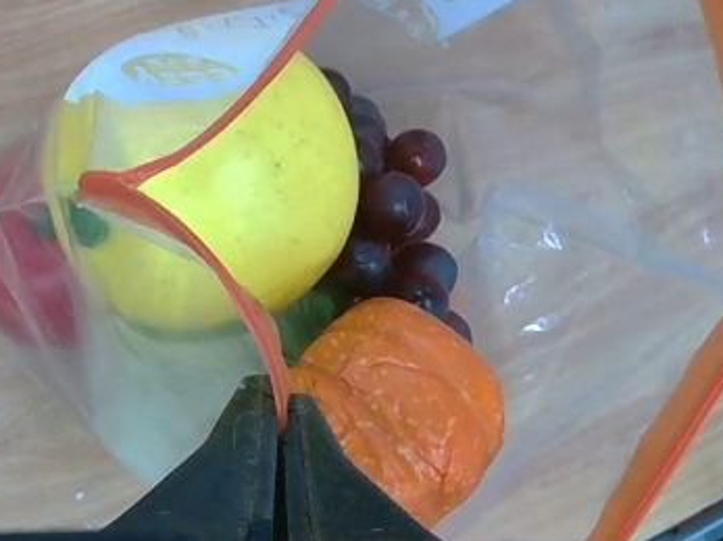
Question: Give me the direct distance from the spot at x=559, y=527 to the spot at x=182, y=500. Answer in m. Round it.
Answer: roughly 0.37 m

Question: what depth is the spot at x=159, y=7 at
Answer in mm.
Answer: roughly 364 mm

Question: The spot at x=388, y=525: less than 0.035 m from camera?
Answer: no

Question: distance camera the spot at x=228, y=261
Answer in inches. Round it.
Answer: roughly 7 in

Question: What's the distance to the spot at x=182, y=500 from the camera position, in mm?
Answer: roughly 89 mm

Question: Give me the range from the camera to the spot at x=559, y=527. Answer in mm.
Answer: roughly 426 mm

